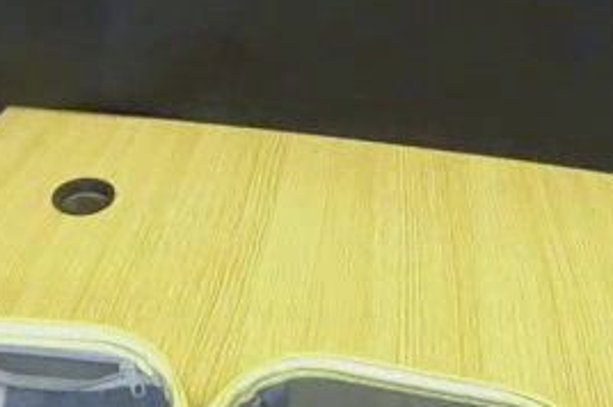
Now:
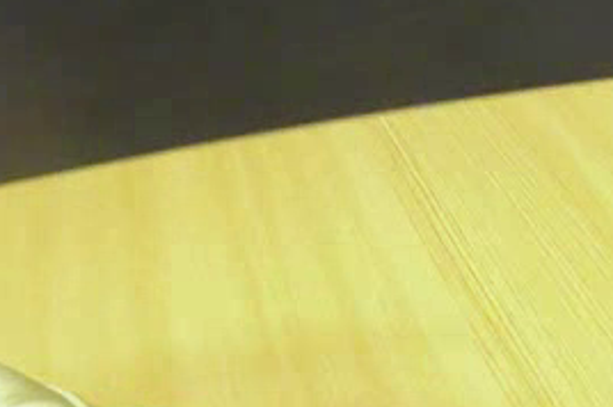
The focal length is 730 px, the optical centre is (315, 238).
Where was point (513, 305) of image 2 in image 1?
out of view
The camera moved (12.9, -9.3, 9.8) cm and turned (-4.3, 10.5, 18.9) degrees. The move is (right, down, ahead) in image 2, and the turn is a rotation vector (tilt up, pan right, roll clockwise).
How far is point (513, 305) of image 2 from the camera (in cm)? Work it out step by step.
Same point in image 1: out of view, so can't triangulate
Estimated depth ≈ 50.8 cm
